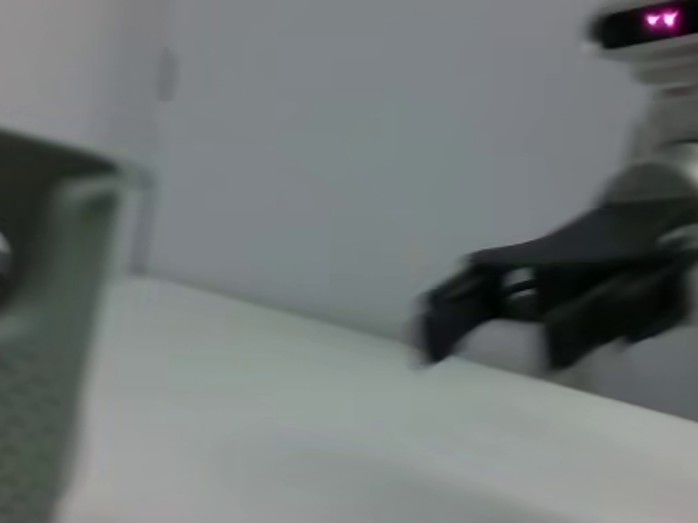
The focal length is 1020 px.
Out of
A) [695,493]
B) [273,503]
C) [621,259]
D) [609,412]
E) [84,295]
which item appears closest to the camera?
[84,295]

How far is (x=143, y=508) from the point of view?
0.517 metres

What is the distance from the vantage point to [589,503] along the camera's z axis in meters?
0.641

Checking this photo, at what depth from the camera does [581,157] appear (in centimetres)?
83.6

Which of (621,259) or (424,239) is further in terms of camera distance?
(424,239)

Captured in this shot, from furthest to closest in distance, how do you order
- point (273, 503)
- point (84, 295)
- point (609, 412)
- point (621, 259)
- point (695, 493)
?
point (609, 412), point (695, 493), point (273, 503), point (621, 259), point (84, 295)

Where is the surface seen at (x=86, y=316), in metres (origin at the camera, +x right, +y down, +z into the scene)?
(-0.088, 0.019, 0.337)

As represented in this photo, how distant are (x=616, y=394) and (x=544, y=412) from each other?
5.01 inches

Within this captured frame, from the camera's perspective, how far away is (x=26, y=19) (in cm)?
69.0

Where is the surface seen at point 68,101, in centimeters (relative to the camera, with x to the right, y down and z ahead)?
(-21.3, -12.2, 77.0)

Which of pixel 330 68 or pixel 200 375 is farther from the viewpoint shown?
pixel 330 68

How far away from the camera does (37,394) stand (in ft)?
1.039

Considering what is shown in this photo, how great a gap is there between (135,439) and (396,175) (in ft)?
1.193

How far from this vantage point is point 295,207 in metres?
0.887

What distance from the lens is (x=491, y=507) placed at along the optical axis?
23.87 inches

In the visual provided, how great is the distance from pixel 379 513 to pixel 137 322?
31.3 cm

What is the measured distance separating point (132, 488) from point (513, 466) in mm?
262

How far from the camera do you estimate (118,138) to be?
86.4 centimetres

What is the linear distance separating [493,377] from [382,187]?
18.2 centimetres

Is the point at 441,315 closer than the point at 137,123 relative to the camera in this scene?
Yes

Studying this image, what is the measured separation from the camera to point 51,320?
31.1 cm

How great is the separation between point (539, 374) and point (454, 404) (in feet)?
0.478

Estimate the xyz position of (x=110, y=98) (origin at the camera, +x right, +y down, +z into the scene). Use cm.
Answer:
(-19.6, -13.4, 83.3)
